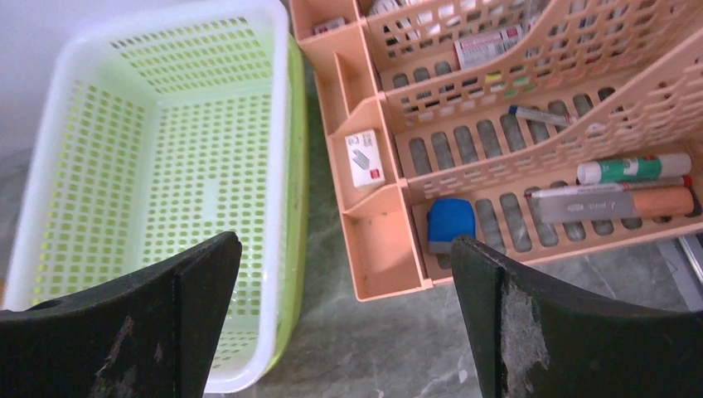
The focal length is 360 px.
Depth-wise, along the approach, the organizer at 601,65 lies in front of the fingers by 22.7 cm.
The distance separating the basket at 169,165 from the fingertips is 37.6 cm.
In the left-right direction, the organizer at 601,65 is displaced from the claw by 23.2 cm to the right.
